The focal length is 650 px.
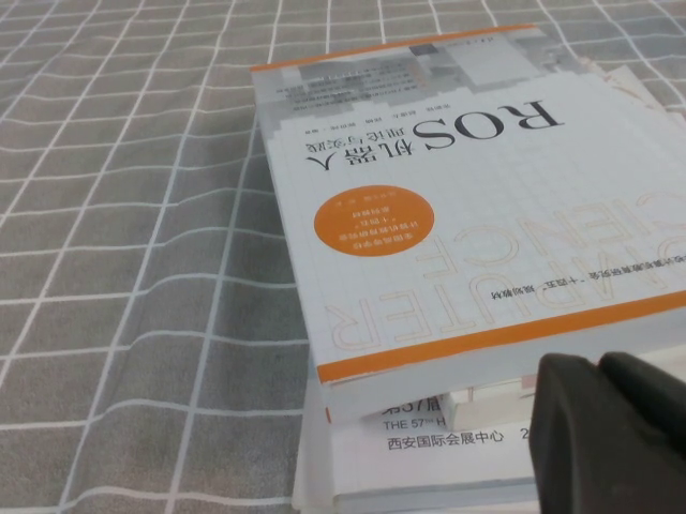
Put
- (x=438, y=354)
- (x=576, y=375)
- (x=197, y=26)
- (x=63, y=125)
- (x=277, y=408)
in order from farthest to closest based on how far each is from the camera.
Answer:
(x=197, y=26), (x=63, y=125), (x=277, y=408), (x=438, y=354), (x=576, y=375)

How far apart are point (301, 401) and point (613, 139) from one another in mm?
188

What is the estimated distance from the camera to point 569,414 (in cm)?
8.6

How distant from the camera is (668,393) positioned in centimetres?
9.3

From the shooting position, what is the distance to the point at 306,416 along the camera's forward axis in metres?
0.270

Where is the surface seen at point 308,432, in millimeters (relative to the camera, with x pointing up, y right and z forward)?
(-67, -11, 262)

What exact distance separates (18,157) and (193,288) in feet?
0.730

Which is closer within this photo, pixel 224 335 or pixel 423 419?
pixel 423 419

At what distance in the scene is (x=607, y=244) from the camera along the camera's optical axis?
25.2 cm

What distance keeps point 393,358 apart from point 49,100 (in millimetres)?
440

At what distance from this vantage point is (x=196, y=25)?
643 millimetres

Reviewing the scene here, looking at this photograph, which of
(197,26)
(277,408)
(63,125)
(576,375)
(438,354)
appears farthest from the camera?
(197,26)

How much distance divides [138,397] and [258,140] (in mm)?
225

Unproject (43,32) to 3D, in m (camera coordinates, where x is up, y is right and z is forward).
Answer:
(0.238, -0.298, 0.667)

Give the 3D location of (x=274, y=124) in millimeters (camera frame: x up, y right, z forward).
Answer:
(78, -34, 358)

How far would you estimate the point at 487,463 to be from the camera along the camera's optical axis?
23.5 cm

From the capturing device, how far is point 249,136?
45.9 centimetres

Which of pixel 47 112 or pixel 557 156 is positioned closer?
pixel 557 156

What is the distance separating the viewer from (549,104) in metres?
0.337

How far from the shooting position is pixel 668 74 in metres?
0.470

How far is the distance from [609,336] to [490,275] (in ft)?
0.152

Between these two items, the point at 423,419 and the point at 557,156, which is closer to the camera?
the point at 423,419

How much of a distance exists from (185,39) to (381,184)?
15.66 inches
